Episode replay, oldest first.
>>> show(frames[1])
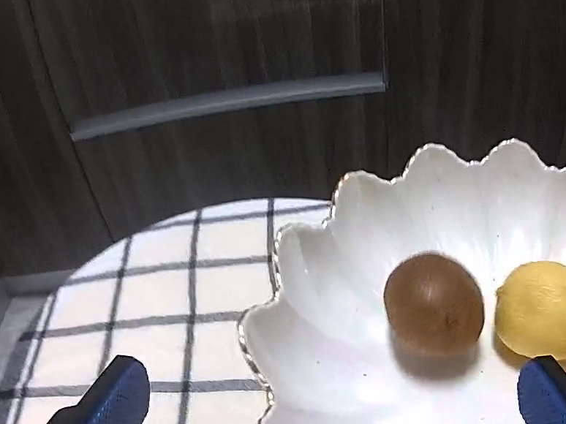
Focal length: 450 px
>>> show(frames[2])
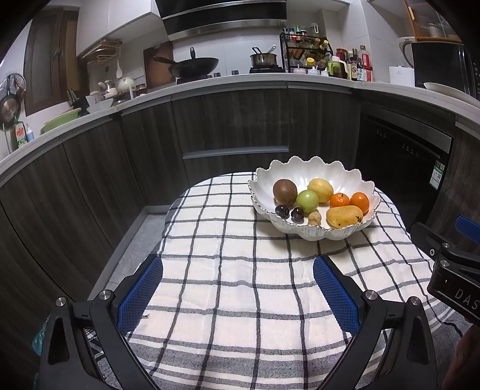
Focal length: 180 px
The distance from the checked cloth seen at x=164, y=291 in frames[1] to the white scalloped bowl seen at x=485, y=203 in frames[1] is twenty-four centimetres.
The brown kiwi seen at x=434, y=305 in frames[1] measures five centimetres across.
